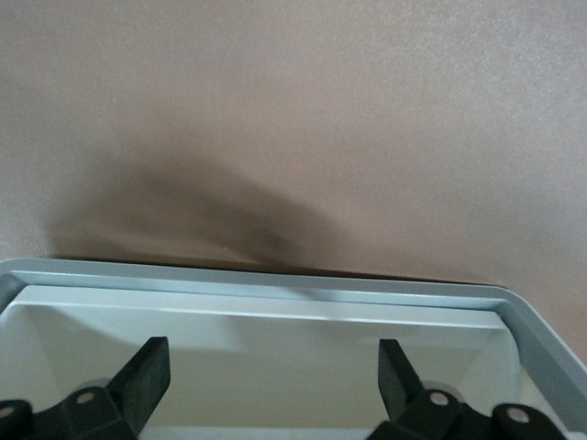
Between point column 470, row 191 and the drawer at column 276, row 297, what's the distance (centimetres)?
~11.1 cm
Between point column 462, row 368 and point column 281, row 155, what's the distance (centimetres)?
~16.8 cm
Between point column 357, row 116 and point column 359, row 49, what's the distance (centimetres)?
~2.7 cm
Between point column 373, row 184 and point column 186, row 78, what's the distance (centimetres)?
~9.6 cm
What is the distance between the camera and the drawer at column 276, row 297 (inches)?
About 7.2 in.
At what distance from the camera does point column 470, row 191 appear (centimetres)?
About 17.5 cm from the camera.
